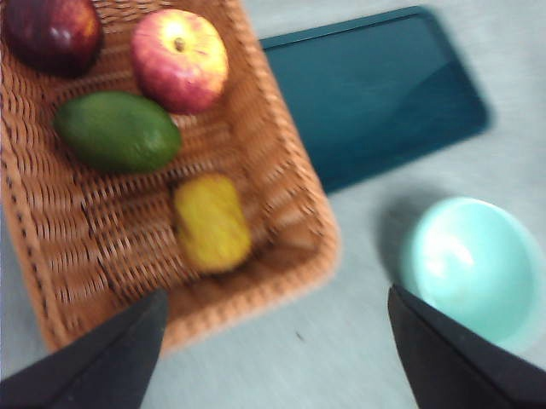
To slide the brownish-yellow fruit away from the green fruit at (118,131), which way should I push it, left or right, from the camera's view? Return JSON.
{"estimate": "right"}
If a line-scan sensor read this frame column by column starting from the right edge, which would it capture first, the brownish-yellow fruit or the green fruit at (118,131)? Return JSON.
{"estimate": "the brownish-yellow fruit"}
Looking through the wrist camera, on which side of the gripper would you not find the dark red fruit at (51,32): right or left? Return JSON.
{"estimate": "right"}
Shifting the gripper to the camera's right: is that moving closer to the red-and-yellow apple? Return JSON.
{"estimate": "no"}
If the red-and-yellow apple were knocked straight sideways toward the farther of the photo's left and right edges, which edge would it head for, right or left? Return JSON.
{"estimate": "right"}
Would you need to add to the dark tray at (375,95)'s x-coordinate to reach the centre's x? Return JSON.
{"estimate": "no"}
